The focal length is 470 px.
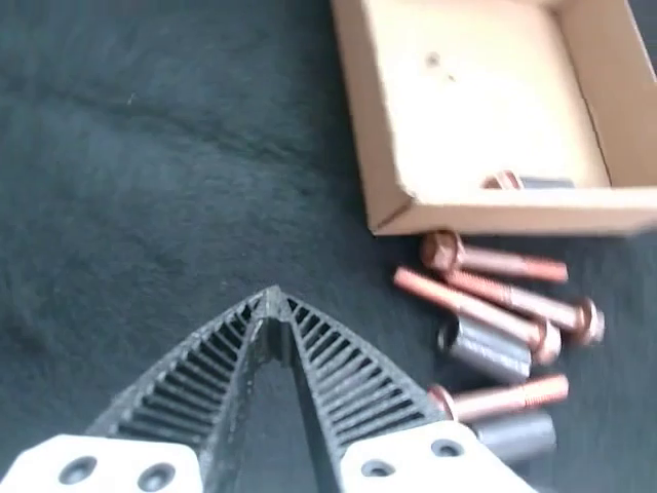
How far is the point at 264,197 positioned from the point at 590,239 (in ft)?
0.524

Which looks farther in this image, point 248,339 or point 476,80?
point 476,80

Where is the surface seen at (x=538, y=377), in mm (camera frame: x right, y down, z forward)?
(91, 56, 193)

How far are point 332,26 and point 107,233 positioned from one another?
14.2cm

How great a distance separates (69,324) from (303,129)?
11.5 centimetres

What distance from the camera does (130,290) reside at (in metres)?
0.159

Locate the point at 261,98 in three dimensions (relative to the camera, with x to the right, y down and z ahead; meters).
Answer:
(-0.024, -0.060, 0.198)

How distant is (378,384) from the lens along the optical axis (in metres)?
0.092

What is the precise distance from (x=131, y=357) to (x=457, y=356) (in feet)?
0.383

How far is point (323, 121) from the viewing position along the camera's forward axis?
0.669 ft

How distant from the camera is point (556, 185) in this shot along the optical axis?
21.9 centimetres

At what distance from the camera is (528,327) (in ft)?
0.626

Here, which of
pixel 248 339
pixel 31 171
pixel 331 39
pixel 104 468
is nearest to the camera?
pixel 104 468

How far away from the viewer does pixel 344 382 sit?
3.68 inches

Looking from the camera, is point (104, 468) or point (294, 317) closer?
point (104, 468)

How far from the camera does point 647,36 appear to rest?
29.8cm

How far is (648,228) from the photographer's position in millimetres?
236

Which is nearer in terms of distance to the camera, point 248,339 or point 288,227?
point 248,339

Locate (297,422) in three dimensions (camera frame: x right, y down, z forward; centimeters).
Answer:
(-0.7, 6.3, 16.2)

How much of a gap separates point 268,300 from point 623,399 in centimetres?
17.5

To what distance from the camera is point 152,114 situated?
18.1 centimetres

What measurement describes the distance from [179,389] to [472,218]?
13.6 centimetres

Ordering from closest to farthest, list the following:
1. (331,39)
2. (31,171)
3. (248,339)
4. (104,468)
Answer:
(104,468)
(248,339)
(31,171)
(331,39)
